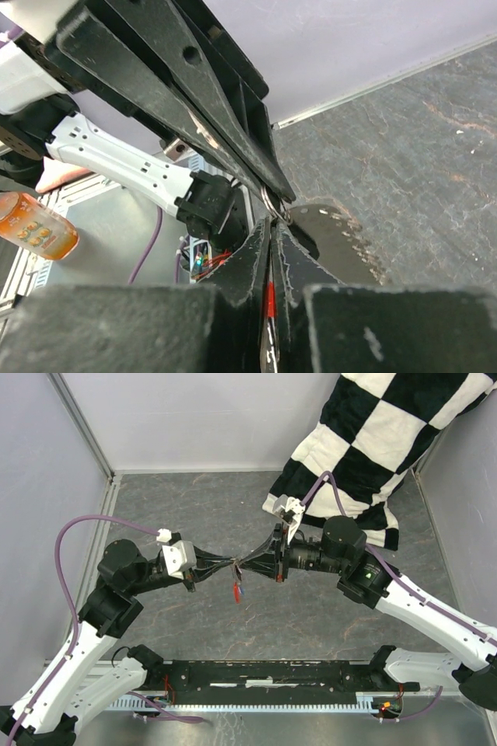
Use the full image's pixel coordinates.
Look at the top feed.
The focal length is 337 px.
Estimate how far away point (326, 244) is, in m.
0.52
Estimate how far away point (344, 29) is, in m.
0.67
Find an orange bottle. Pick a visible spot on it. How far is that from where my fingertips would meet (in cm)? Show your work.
Where the fingertips would meet: at (270, 225), depth ≈ 15.0 cm
Orange bottle: at (24, 225), depth ≈ 62.6 cm
Forward = object depth - fingertip depth = 62.6 - 15.0 = 47.6 cm
Right of the fingertips ≈ -46.6 cm
Down from the fingertips ≈ 5.5 cm
Straight-line distance = sqrt(forward^2 + right^2 + down^2) = sqrt(47.6^2 + (-46.6)^2 + 5.5^2) = 66.8 cm
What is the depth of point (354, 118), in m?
0.67
